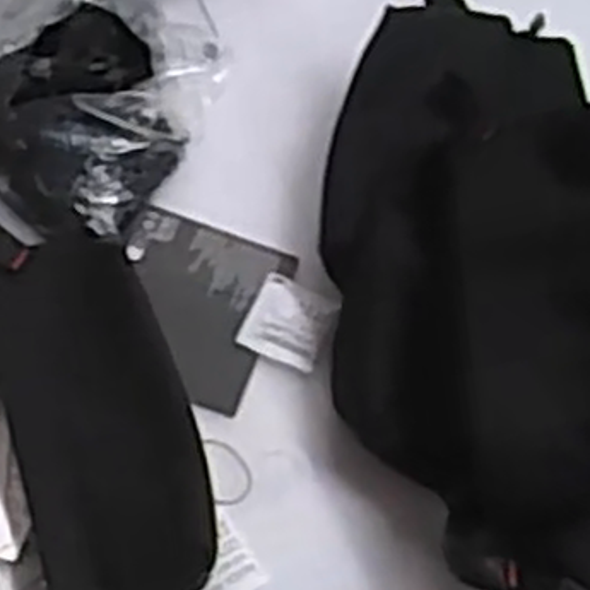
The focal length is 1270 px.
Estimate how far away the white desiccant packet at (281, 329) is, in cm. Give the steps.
Edges: (251, 305), (323, 342)
Physical span ≈ 4.1 cm
Span in pixels = √((323 − 251)² + (342 − 305)²) = 81 px
Distance = focal length × physical span / span in pixels = 1270 × 4.1 / 81 = 64.3 cm
